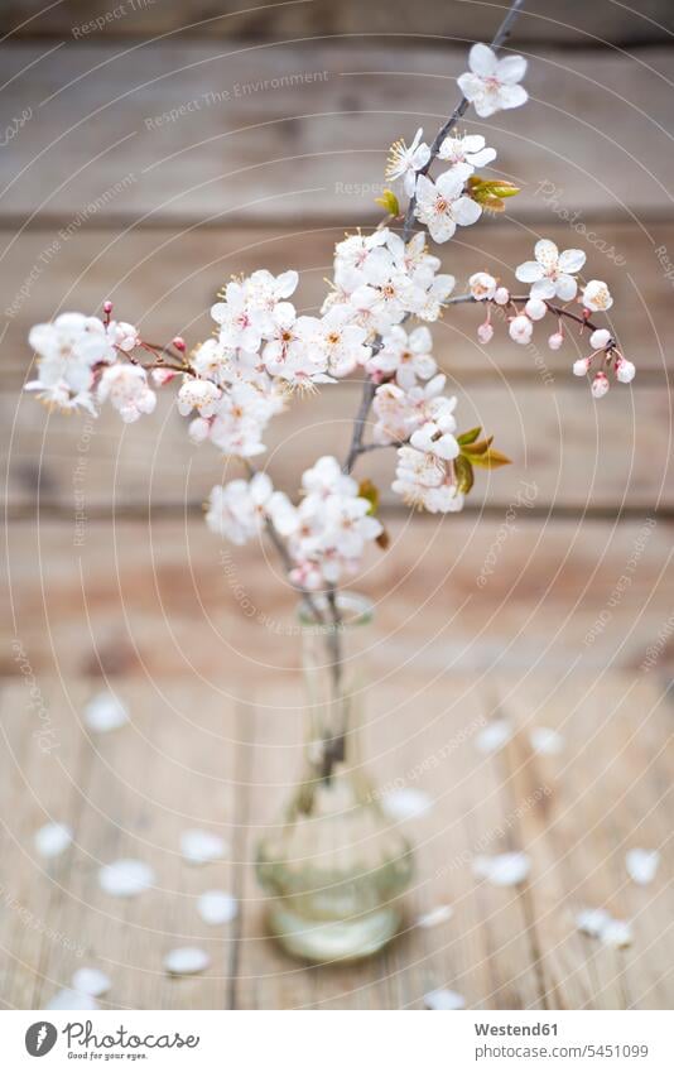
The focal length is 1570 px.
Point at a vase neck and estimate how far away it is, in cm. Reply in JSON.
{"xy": [335, 678], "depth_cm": 53.3}
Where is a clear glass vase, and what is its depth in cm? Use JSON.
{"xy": [333, 809], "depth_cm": 54.5}
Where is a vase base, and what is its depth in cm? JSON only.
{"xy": [333, 935], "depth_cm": 55.4}
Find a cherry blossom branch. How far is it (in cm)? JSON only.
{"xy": [524, 298], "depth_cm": 46.0}
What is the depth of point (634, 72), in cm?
72.4
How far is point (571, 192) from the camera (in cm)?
72.9
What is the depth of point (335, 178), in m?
0.733
